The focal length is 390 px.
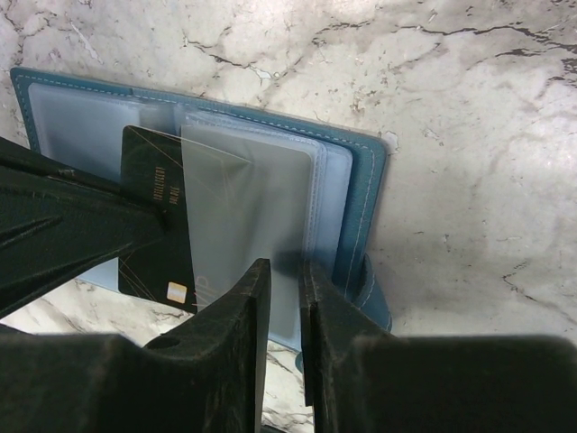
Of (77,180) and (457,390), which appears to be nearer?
(457,390)

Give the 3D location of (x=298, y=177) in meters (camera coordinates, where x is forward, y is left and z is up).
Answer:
(0.137, -0.004, 0.014)

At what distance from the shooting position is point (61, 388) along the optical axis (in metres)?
0.032

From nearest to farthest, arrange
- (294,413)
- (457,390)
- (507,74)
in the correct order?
(457,390), (507,74), (294,413)

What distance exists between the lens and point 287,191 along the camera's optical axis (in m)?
0.141

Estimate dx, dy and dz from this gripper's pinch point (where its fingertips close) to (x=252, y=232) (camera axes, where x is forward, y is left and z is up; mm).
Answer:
(4, 13, 13)

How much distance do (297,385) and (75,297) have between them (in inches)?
6.04

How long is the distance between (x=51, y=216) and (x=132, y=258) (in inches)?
1.64

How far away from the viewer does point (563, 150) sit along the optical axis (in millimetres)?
104

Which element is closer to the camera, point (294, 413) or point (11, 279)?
point (11, 279)

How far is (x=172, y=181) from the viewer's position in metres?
0.152

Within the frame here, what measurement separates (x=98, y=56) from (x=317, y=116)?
98mm

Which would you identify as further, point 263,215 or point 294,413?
point 294,413

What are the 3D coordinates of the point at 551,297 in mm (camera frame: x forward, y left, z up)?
(122, -85, -26)

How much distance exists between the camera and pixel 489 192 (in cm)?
11.7

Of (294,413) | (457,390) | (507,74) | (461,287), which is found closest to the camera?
(457,390)

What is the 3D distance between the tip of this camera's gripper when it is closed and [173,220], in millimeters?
50

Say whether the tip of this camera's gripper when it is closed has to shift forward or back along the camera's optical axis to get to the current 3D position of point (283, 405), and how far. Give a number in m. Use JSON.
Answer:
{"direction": "forward", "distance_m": 0.055}

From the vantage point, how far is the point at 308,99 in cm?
13.1

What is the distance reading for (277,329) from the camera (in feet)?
0.558

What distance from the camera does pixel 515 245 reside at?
4.74 inches

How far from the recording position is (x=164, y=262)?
0.170 m

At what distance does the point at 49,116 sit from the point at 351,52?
13.6 centimetres

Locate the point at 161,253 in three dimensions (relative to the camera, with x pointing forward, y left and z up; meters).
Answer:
(0.168, 0.054, -0.016)

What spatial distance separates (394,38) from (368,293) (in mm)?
86

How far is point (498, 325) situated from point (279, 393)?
0.117m

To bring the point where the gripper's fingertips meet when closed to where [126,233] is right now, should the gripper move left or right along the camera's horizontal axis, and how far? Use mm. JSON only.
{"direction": "left", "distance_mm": 62}
